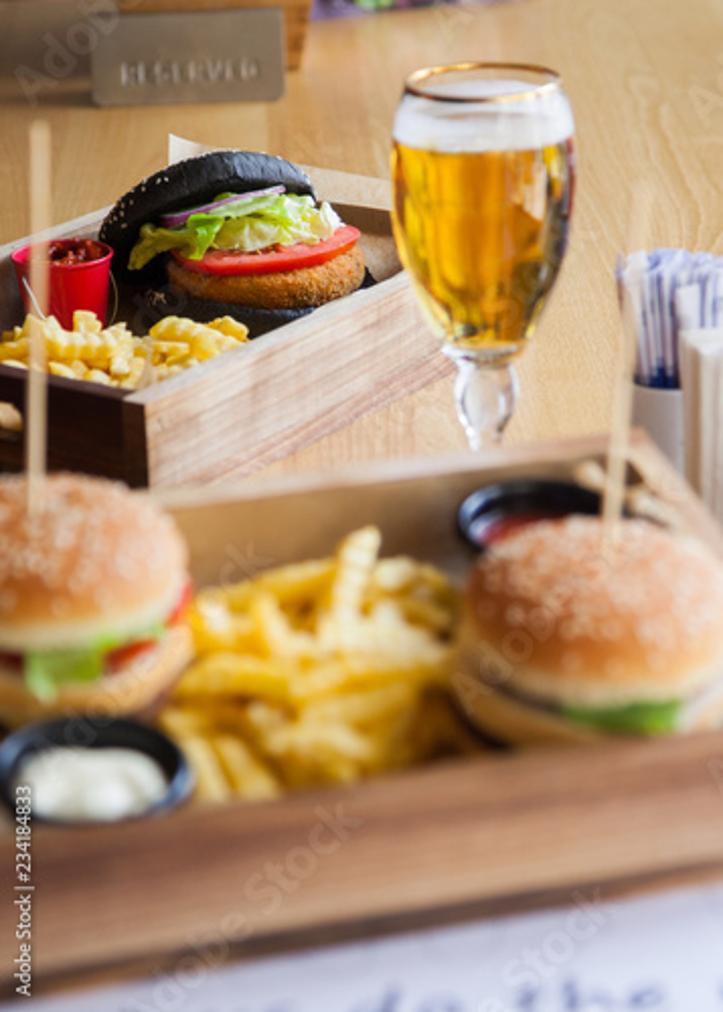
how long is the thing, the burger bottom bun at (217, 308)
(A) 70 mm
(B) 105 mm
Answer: B
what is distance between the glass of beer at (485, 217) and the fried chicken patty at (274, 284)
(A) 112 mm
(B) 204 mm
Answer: B
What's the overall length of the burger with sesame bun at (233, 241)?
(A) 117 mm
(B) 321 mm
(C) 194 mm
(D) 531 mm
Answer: A
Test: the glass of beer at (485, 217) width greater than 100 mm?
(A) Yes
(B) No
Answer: B
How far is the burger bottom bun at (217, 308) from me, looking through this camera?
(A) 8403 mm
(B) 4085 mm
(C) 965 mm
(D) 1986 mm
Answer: C
